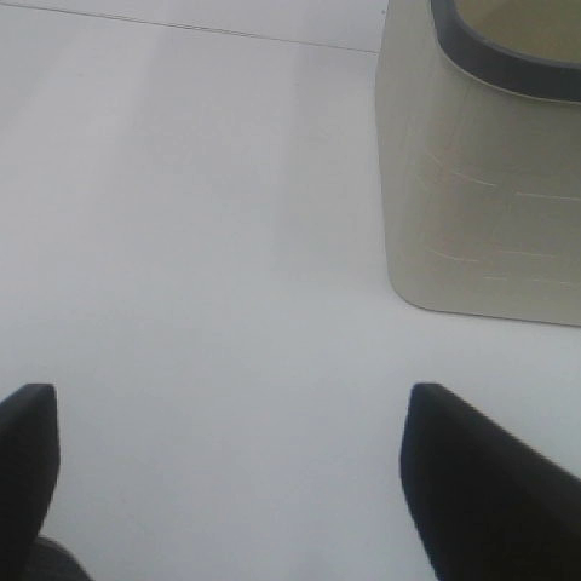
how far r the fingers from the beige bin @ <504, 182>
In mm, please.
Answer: 250mm
